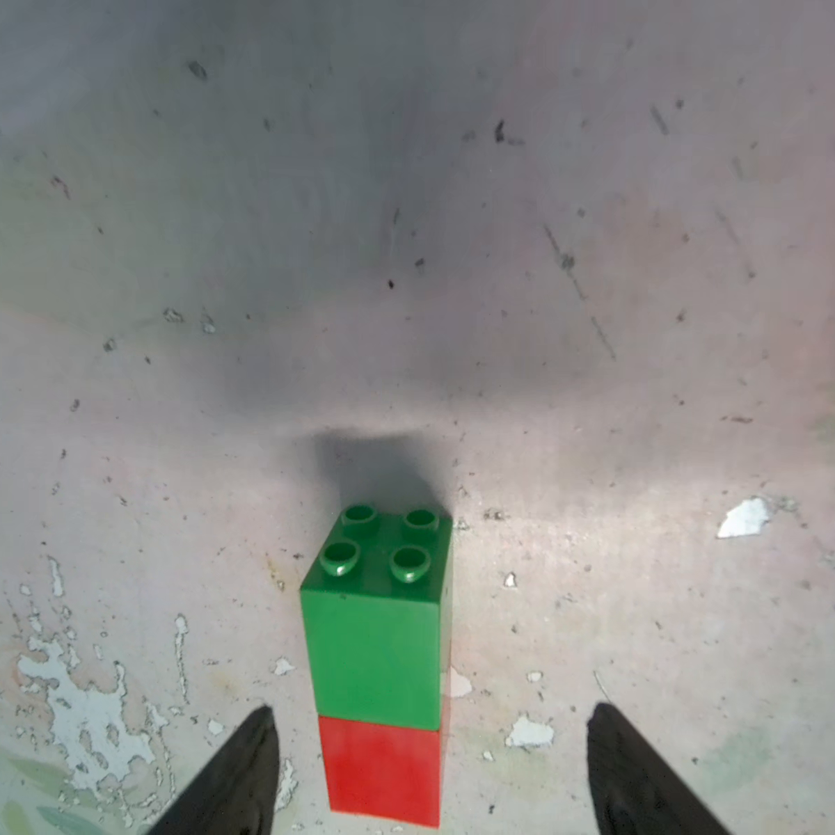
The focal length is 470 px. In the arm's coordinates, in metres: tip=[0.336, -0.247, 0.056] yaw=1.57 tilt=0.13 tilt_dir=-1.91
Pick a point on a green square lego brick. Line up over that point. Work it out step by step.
Green square lego brick: at (372, 621)
Spot straight below the gripper: (437, 673)
Gap right in the picture ~ -0.014 m
Gap up in the picture ~ 0.013 m
Picture right, in the arm's axes = (cos(yaw), sin(yaw)) = (cos(1.57), sin(1.57)) = (0.001, 1.000)
Picture up, in the arm's axes = (-sin(yaw), cos(yaw)) = (-1.000, 0.001)
Move = gap right * picture right + gap up * picture up = -0.014 * (0.001, 1.000) + 0.013 * (-1.000, 0.001) = (-0.013, -0.014) m
Target = tip + move = (0.336, -0.247) + (-0.013, -0.014) = (0.323, -0.261) m
Length of the move = sqrt((-0.013)**2 + (-0.014)**2) = 0.019 m
Already lined up (within 0.02 m)? 0.019 < 0.02, so yes
